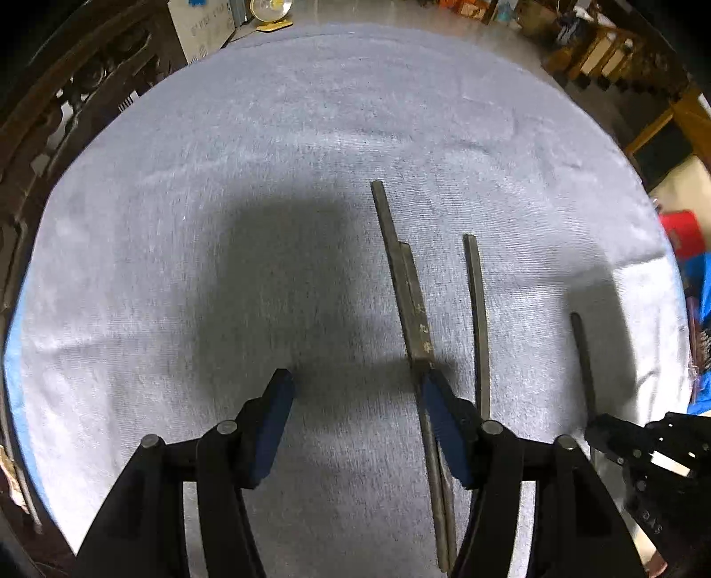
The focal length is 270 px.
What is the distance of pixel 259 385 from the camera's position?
0.120m

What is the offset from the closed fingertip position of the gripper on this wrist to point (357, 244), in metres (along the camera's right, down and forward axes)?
(0.002, -0.066, 0.008)

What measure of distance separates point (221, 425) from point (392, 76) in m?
0.277

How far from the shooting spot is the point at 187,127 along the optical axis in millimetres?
153

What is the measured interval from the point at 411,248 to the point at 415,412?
0.275ft

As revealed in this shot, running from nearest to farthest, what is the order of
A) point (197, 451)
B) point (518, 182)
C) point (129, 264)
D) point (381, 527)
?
point (197, 451), point (381, 527), point (129, 264), point (518, 182)

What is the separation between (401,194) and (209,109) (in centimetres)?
17.7

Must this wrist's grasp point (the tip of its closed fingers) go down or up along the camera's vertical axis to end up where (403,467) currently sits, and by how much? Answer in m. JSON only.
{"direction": "down", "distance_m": 0.045}

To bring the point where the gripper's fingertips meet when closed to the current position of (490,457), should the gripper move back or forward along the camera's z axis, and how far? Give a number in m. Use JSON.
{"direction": "back", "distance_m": 0.068}

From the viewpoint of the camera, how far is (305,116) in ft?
0.521

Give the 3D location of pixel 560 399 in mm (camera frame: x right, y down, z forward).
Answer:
(130, 59, 128)

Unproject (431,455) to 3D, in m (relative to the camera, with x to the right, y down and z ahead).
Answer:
(0.038, 0.074, 0.117)

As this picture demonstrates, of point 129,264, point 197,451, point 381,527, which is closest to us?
point 197,451

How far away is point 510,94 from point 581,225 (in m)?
0.171

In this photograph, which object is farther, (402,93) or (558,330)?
(402,93)

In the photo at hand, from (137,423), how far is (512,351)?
21.8cm

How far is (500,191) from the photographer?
0.156 meters

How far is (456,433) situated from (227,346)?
10.7 centimetres

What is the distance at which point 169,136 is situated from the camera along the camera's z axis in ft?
0.492

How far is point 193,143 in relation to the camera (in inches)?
5.86

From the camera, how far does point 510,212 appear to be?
153 millimetres

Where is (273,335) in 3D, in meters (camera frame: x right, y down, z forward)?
(-0.039, 0.014, 0.126)

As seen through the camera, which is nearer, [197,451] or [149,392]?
[197,451]

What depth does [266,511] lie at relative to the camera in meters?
0.106

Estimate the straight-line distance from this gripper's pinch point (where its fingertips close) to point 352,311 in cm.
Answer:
3.2

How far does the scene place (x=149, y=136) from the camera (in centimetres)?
15.0
